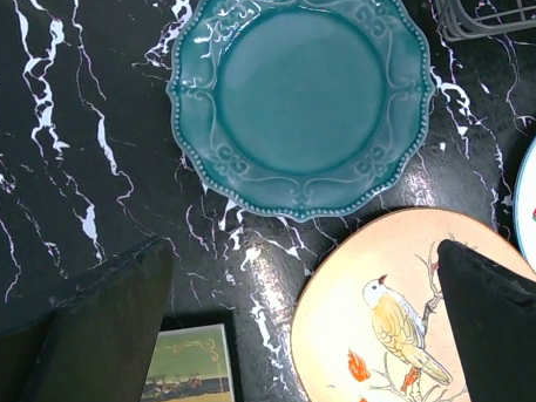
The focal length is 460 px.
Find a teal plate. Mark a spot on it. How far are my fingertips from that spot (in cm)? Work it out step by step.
Where the fingertips would meet: pixel (306, 248), depth ≈ 14.9 cm
Teal plate: pixel (302, 86), depth ≈ 37.0 cm
Forward = object depth - fingertip depth = 37.0 - 14.9 = 22.1 cm
Right of the fingertips ≈ -0.7 cm
Down from the fingertips ≈ -10.3 cm
Straight-line distance = sqrt(forward^2 + right^2 + down^2) = sqrt(22.1^2 + (-0.7)^2 + (-10.3)^2) = 24.4 cm
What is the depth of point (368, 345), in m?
0.368
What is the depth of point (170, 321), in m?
0.378
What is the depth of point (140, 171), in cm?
37.8
